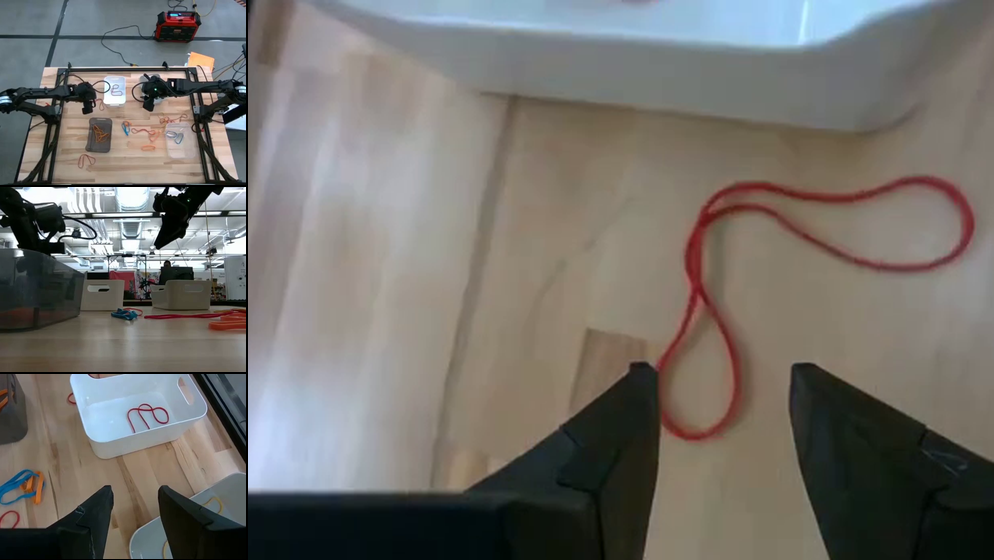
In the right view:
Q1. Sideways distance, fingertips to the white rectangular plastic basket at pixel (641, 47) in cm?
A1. 1.9 centimeters to the left

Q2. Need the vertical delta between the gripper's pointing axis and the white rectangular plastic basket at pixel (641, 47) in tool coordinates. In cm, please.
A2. 6.8 centimeters up

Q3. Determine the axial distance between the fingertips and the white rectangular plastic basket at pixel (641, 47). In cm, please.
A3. 3.9 centimeters

